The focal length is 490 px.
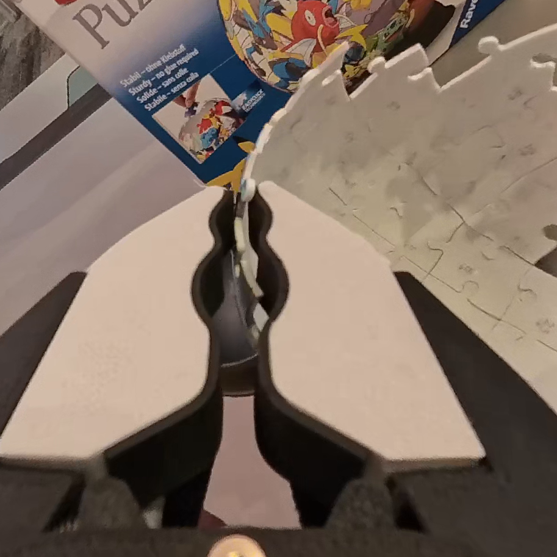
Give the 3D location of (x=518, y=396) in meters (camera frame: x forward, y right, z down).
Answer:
(0.076, 0.034, 0.016)

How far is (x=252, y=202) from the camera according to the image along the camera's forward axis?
118 millimetres

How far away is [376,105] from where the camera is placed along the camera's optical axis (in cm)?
16.6

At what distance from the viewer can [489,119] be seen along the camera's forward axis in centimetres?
17.2

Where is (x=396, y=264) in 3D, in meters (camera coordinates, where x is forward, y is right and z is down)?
(0.199, 0.045, -0.007)

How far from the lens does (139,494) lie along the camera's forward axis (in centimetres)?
7.1

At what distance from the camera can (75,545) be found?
0.052 metres

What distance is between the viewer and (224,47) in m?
0.202

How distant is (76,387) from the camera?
72 millimetres

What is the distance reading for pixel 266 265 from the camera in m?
0.102

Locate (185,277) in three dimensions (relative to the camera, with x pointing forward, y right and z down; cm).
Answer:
(9.2, -1.8, -0.1)

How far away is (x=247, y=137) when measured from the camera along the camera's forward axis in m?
0.238
